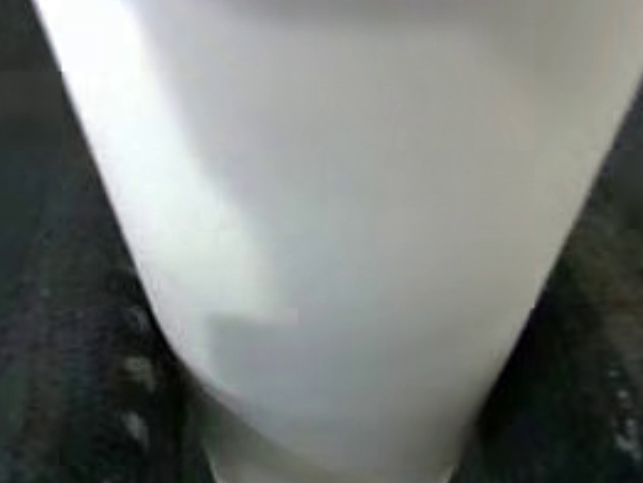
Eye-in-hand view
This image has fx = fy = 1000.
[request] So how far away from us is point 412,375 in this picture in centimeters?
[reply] 6.8 centimeters.
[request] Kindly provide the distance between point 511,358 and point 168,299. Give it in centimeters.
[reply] 2.6 centimeters.
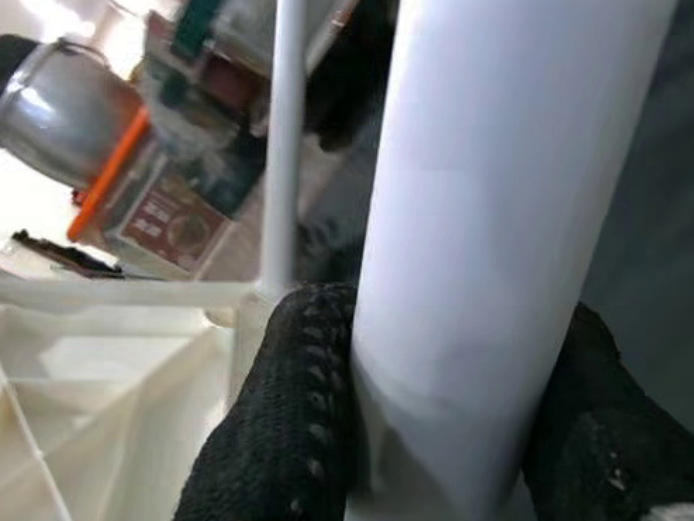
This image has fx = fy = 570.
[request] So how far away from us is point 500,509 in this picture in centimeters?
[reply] 8.1 centimeters.
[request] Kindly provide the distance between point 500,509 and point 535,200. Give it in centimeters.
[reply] 4.8 centimeters.
